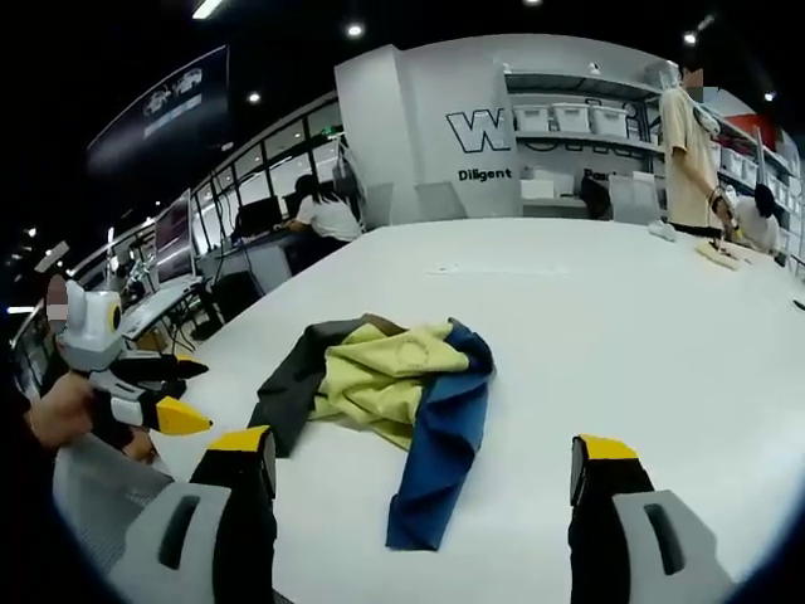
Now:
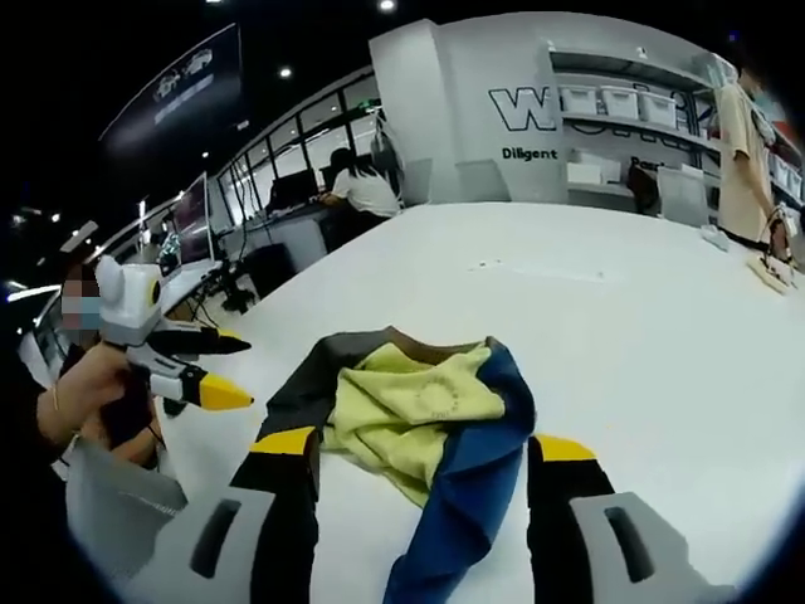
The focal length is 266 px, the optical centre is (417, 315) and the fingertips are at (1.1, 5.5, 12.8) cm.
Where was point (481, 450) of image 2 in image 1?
[453, 389]
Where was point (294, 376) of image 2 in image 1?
[286, 361]
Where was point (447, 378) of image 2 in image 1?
[419, 339]
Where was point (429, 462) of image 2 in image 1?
[411, 402]
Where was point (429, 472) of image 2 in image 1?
[412, 410]
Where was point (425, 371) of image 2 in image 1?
[400, 335]
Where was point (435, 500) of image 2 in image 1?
[421, 431]
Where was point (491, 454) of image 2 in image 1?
[461, 389]
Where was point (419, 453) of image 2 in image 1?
[401, 397]
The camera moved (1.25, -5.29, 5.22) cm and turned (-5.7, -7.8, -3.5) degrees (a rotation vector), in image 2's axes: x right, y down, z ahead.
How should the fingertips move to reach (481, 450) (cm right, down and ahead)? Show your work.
Match in image 1: (453, 389)
Lens distortion: too large to triangulate
Depth ≈ 17.0 cm
Right of the camera ≈ 4.6 cm
Down from the camera ≈ 9.7 cm
Offset = (right, down, depth) - fingertips = (4.6, 9.7, 17.0) - (1.1, 5.5, 12.8) = (3.5, 4.2, 4.2) cm
Between the fingers? no
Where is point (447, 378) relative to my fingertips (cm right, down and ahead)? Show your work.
Match in image 1: (419, 339)
Lens distortion: small
With the camera's turn undone = (419, 339) rotated by (5.7, 7.8, 3.5) degrees = (455, 314)
Parallax in y = 314 - 378 = -64 px
Pixels from centre = 314 - 315 = -1 px
Depth = (focal length · move down - pixels from centre · move ahead) / parallax = (266 · (-5.29) - (-1) · 5.22) / (-64) = (-1407.14 - (-5.22)) / (-64) = -1401.92 / (-64) = 21.9 cm
Right of the camera = (x - centre x) · depth / focal length = (447 - 417) · 21.9 / 266 = 2.5 cm
Down from the camera = (y - centre y) · depth / focal length = (378 - 315) · 21.9 / 266 = 5.2 cm
Offset = (right, down, depth) - fingertips = (2.5, 5.2, 21.9) - (1.1, 5.5, 12.8) = (1.4, -0.3, 9.1) cm
Between the fingers? no
